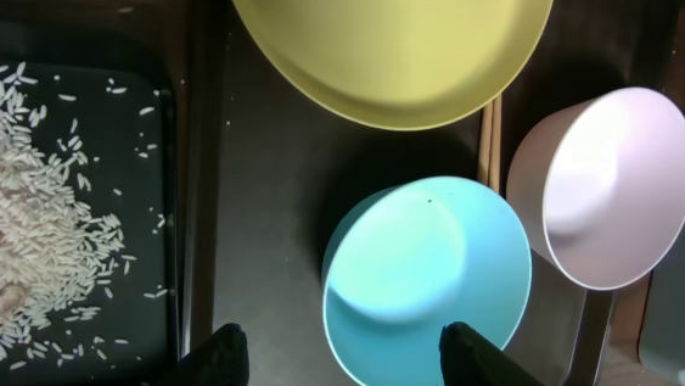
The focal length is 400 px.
Tell which is farther away: the spot at column 490, row 213 or the blue bowl near column 424, row 277.
=> The blue bowl near column 424, row 277
Check whether the distance from the camera to the spot at column 79, row 35 exceeds 0.3m. Reply YES or NO.
=> NO
How far off is the spot at column 570, row 57 from whoever took this picture? Round it.
=> 0.26m
Find the depth of the spot at column 254, row 267. Round it.
=> 0.22m
When you look at this photo, can you tell me which of the two, the spot at column 465, row 296 or the spot at column 616, row 357, is positioned farther away from the camera that took it?
=> The spot at column 616, row 357
How far away from the viewer does the spot at column 542, row 247 sit? Round it.
=> 0.23m
distance from the blue bowl near column 424, row 277 to the spot at column 465, row 296? Round it.
=> 0.03m
